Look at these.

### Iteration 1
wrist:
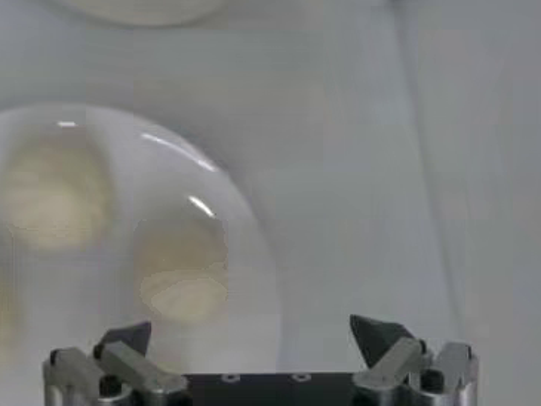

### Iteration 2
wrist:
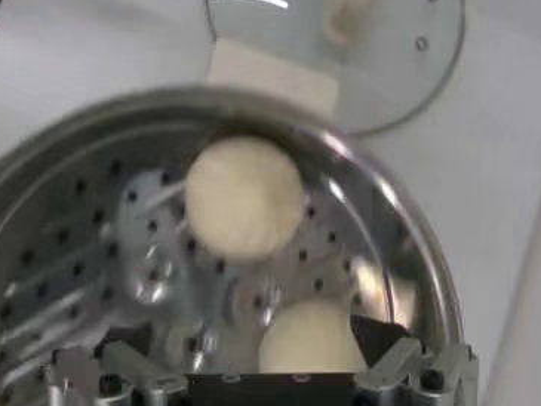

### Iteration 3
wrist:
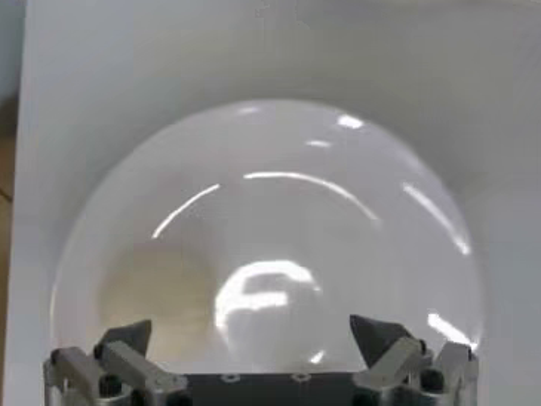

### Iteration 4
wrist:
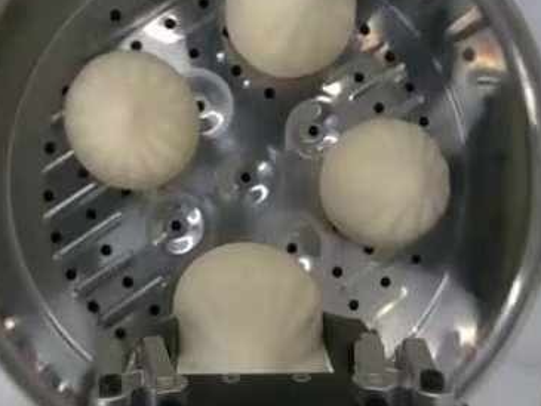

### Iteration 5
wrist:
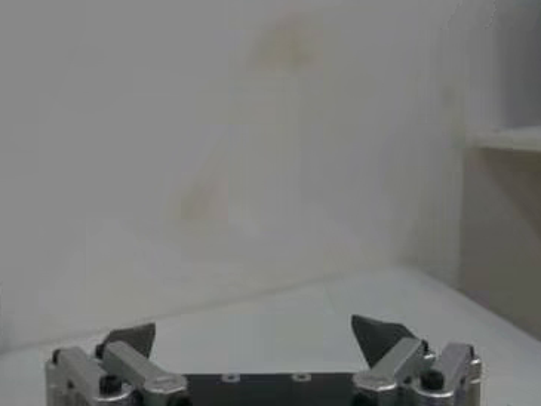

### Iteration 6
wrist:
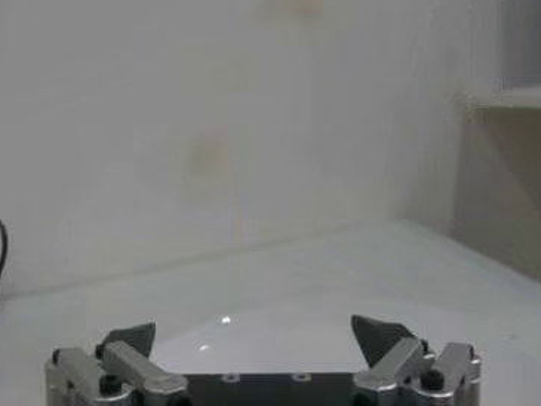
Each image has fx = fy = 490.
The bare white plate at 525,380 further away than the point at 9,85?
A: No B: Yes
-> A
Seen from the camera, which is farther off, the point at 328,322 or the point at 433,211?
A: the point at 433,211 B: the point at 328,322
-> A
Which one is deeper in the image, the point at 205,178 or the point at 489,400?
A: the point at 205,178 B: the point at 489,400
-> A
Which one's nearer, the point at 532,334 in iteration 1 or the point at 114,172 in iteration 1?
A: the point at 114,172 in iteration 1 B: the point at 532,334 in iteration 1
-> A
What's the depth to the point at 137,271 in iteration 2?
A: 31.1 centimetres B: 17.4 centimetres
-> A
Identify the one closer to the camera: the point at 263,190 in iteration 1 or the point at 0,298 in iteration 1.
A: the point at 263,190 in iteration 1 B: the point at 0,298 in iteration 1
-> B
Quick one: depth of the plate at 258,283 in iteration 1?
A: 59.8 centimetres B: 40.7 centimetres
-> B
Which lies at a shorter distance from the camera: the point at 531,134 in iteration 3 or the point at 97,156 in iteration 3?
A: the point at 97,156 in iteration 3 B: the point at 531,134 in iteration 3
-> A
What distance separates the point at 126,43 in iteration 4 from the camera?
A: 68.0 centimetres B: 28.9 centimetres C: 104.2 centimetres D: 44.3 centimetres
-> B
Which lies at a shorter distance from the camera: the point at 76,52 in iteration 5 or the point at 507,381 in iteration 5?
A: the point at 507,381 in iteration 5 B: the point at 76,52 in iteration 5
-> A
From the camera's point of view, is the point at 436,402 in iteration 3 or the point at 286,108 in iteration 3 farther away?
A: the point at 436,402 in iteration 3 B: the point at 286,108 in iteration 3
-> B
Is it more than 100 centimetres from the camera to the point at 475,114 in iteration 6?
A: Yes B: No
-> B
